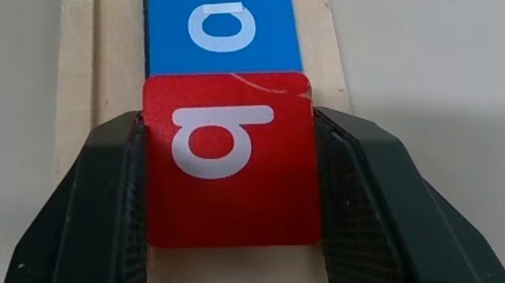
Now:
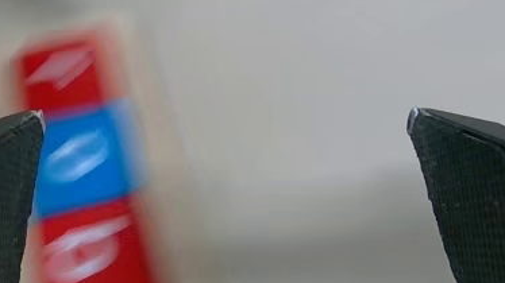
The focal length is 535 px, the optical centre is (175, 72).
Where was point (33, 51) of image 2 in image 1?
out of view
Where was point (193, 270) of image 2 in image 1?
hidden
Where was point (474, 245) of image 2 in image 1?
on the gripper
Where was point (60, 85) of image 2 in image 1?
out of view
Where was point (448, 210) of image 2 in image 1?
on the gripper
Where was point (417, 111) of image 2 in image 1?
on the gripper
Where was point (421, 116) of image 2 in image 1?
on the gripper
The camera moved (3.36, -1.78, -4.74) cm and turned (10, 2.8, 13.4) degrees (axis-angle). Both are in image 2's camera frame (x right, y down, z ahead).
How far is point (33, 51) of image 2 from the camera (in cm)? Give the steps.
Match in image 1: out of view, so can't triangulate
Depth ≈ 20.0 cm
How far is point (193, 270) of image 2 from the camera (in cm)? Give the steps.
Match in image 1: hidden, so can't triangulate
Depth ≈ 15.3 cm
